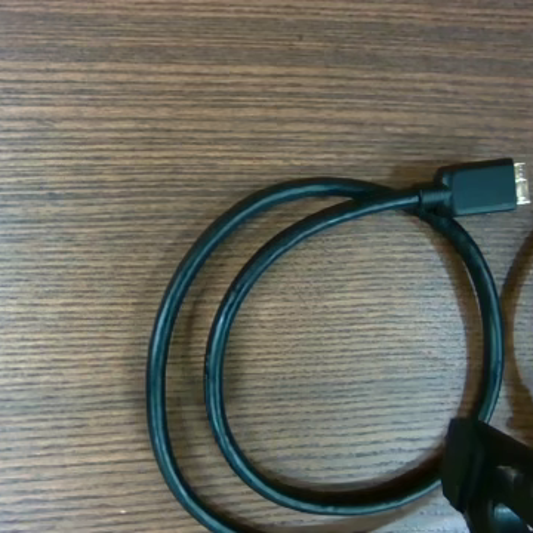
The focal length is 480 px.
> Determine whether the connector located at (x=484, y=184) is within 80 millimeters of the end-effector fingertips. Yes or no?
No
